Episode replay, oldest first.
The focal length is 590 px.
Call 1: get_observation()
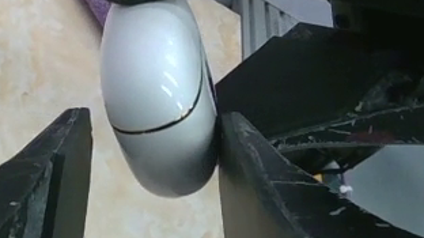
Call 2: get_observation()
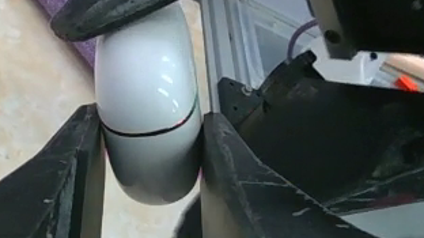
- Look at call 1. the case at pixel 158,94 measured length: 5 cm
